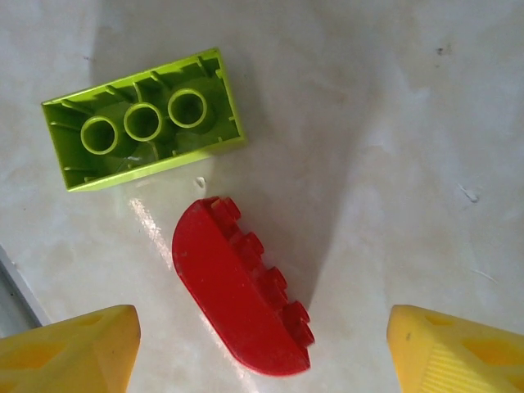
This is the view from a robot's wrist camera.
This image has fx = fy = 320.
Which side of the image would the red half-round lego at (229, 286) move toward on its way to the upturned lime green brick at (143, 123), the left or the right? left
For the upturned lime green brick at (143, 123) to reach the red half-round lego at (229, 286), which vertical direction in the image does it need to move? down
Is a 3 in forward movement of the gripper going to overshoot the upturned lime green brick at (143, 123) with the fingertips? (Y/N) Y
